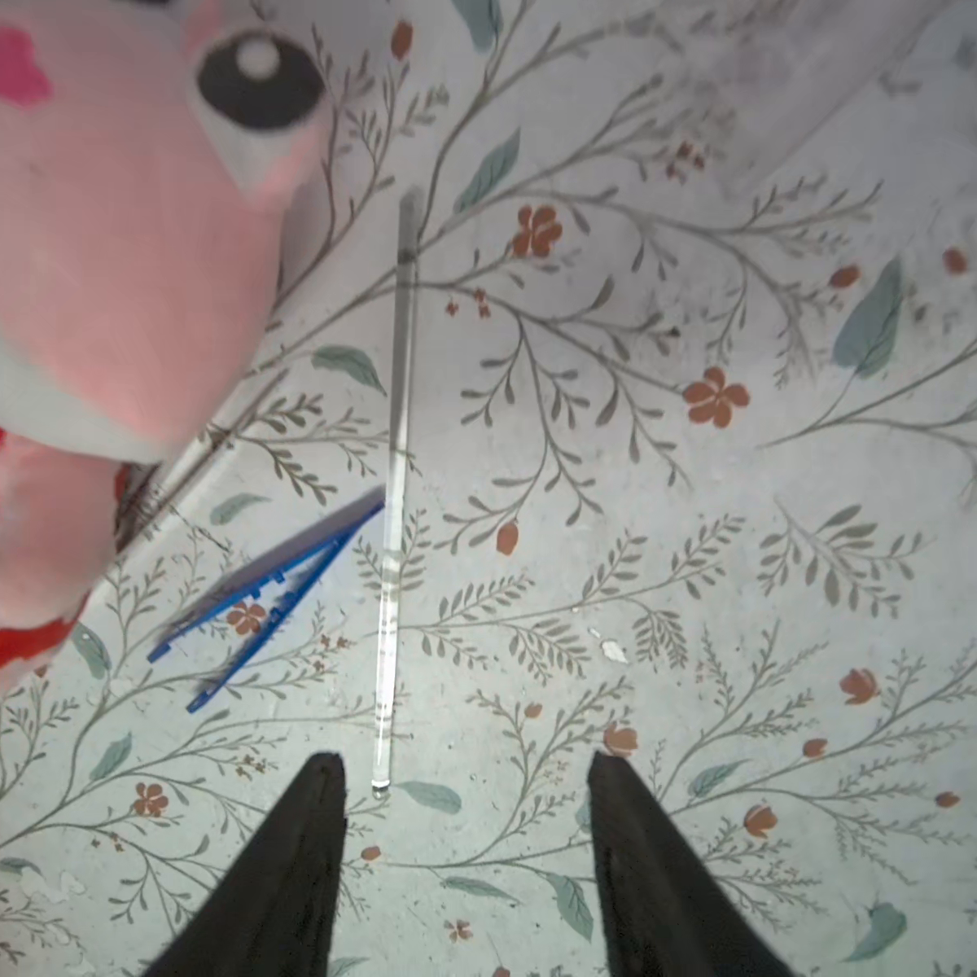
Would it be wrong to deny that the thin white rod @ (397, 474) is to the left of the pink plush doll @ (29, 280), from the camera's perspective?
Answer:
No
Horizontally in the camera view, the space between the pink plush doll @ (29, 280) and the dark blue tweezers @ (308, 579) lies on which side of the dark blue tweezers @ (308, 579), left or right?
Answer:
Left
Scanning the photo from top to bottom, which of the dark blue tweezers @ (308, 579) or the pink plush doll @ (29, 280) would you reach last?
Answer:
The dark blue tweezers
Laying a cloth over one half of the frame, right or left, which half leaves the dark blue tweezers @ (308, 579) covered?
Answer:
Left
